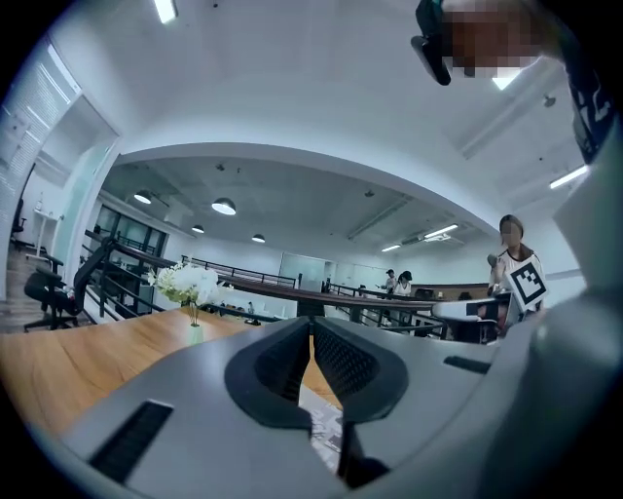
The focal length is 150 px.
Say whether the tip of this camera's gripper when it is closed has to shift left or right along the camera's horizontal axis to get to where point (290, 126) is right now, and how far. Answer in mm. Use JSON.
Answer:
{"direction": "left", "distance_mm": 195}

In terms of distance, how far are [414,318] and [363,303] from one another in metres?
1.666

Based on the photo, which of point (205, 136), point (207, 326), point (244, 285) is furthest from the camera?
point (205, 136)

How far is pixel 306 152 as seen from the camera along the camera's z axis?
1175 millimetres

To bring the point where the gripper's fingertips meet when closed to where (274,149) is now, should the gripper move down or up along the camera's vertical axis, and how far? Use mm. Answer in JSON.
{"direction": "up", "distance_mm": 937}

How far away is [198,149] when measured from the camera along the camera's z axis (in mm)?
1156

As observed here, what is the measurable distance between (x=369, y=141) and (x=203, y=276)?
1.770 metres

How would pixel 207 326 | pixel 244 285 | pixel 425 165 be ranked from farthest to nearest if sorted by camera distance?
1. pixel 425 165
2. pixel 244 285
3. pixel 207 326

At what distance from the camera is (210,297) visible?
0.986 feet

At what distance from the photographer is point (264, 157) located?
127.5 cm

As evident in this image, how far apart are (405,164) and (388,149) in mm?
237

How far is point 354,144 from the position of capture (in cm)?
124.9

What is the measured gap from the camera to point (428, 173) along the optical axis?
132.6 centimetres

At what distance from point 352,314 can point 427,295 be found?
2.008 meters

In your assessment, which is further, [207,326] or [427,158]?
[427,158]

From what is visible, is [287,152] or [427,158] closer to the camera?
[287,152]

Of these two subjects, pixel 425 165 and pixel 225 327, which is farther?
pixel 425 165

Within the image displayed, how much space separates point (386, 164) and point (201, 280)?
1.652m

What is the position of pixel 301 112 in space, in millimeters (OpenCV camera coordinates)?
(-91, -1487, 1290)

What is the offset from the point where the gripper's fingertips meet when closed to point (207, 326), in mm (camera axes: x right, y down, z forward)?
(-495, 328, 465)

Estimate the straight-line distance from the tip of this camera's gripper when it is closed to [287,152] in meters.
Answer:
1.435

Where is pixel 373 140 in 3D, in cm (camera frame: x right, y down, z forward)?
(68.2, -114.0, 130.5)

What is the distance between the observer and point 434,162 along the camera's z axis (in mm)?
1411

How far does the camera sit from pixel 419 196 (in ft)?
4.572

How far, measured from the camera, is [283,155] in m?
1.236

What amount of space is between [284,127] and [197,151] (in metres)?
0.969

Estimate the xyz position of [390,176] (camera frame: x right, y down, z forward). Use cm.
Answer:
(79.3, -68.8, 125.4)
